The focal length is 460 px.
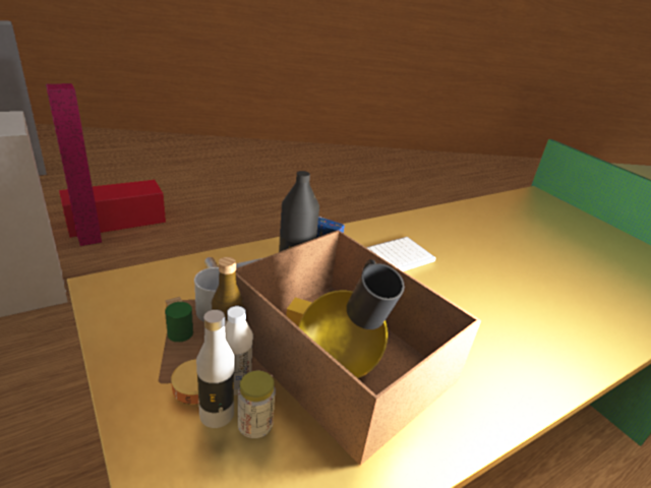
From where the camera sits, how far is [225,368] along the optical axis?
74.5 cm

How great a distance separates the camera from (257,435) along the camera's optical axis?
0.791 m

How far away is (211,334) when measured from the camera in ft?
2.347

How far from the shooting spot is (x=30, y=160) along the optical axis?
1773mm

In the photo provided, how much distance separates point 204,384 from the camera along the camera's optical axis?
75.5cm

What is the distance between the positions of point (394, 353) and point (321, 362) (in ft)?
0.938

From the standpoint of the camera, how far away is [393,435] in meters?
0.821

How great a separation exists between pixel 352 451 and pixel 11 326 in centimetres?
182.3

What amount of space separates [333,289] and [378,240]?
31.0 cm

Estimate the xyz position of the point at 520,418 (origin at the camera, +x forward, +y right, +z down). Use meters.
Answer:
(0.889, 0.386, 0.346)

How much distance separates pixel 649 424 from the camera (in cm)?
171.5

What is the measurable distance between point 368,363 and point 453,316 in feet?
0.644

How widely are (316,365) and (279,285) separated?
29.5 centimetres

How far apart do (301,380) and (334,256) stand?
37.4cm

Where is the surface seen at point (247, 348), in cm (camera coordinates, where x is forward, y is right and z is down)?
(82.5, -13.9, 18.7)

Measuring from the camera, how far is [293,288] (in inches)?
42.57

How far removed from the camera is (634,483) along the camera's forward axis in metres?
1.624

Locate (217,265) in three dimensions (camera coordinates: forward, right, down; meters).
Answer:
(1.177, -0.275, 0.057)
